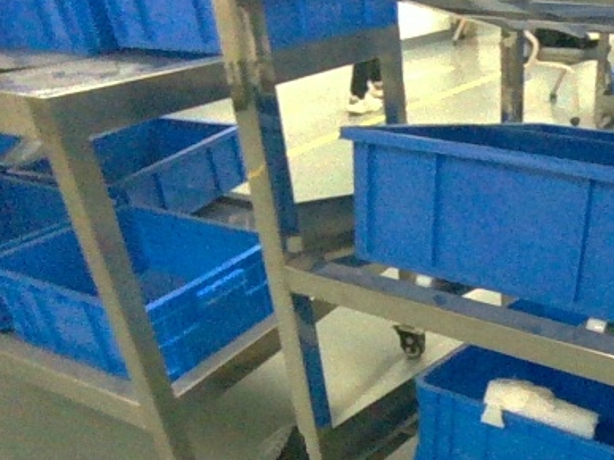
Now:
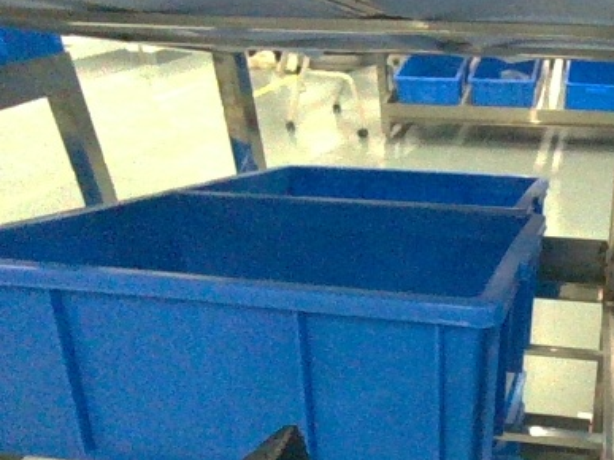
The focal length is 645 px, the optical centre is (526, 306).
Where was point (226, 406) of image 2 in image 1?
[527, 243]
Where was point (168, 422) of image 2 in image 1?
[487, 251]
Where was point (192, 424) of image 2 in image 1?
[502, 253]
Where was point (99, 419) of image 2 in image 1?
[443, 245]
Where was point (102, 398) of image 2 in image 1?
[449, 231]
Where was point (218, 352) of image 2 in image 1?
[531, 204]
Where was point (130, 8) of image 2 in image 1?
out of view
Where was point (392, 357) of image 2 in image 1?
out of view
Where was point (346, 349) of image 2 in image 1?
out of view
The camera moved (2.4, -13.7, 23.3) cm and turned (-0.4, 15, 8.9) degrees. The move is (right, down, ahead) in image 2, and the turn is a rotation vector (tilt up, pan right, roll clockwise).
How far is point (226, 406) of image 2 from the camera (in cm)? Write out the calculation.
Same point in image 1: (527, 243)
Lens distortion: small
Without the rotation = (527, 243) rotated by (0.4, -15, -8.9) degrees = (344, 250)
Shift in y = 250 - 406 = -156 px
Pixels from centre = 250 - 306 = -56 px
Depth = (focal length * move down - pixels from centre * move ahead) / shift = (645 * (-13.7) - (-56) * 23.3) / (-156) = (-8836.5 - (-1304.8)) / (-156) = -7531.7 / (-156) = 48.3 cm
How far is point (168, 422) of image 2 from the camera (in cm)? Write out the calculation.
Same point in image 1: (487, 251)
Lens distortion: small
Without the rotation = (487, 251) rotated by (0.4, -15, -8.9) degrees = (302, 264)
Shift in y = 264 - 422 = -158 px
Pixels from centre = 264 - 306 = -42 px
Depth = (focal length * move down - pixels from centre * move ahead) / shift = (645 * (-13.7) - (-42) * 23.3) / (-158) = (-8836.5 - (-978.6)) / (-158) = -7857.9 / (-158) = 49.7 cm
